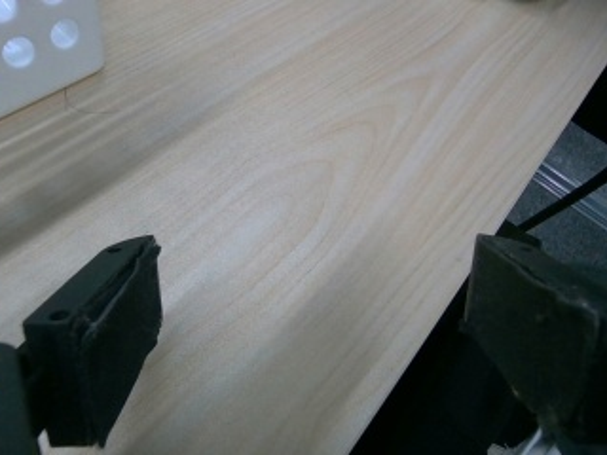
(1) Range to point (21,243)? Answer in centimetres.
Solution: 11.2 centimetres.
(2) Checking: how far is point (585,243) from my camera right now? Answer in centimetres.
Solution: 117.1 centimetres.
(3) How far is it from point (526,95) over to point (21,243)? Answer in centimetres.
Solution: 22.1 centimetres.
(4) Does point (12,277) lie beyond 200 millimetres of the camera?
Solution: No.
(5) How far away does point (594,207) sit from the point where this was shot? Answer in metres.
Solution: 1.237 metres.
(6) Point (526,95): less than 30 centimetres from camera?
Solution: Yes.
